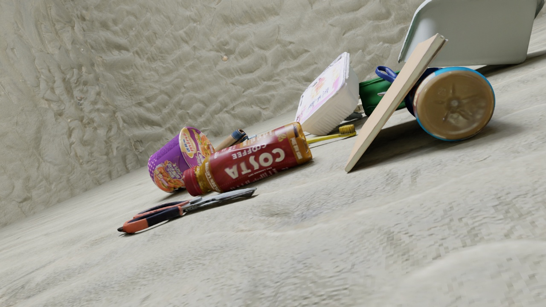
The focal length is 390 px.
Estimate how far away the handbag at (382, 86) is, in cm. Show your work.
Edges: (363, 109), (404, 99)
True size parallel to the image plane: about 8.2 cm
Apparent size = sqrt((404 - 363)^2 + (109 - 99)^2) = 42 px
Distance = focal length * true size / apparent size = 390 * 8.2 / 42 = 76.1 cm
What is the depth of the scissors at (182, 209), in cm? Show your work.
Edges: (118, 230), (254, 188)
True size parallel to the image plane: about 17.9 cm
Apparent size = sqrt((254 - 118)^2 + (230 - 188)^2) = 142 px
Distance = focal length * true size / apparent size = 390 * 17.9 / 142 = 49.2 cm
